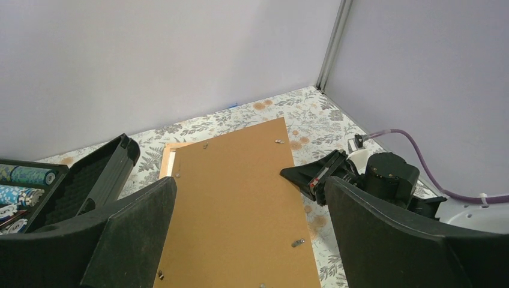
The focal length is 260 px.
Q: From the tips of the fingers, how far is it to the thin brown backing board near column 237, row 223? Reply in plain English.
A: Measured from the fingertips, the thin brown backing board near column 237, row 223 is 36.7 cm away.
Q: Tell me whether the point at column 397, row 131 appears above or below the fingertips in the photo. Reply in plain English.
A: In the photo, the point at column 397, row 131 is above the fingertips.
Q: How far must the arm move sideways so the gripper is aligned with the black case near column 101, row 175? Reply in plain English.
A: The left-right offset of the black case near column 101, row 175 with respect to the end effector is 25.1 cm to the left.
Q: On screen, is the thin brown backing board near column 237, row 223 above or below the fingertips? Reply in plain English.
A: The thin brown backing board near column 237, row 223 appears below the fingertips in the photo.
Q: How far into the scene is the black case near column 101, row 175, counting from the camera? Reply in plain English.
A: Along the camera's viewing axis, the black case near column 101, row 175 is 42.1 cm out.
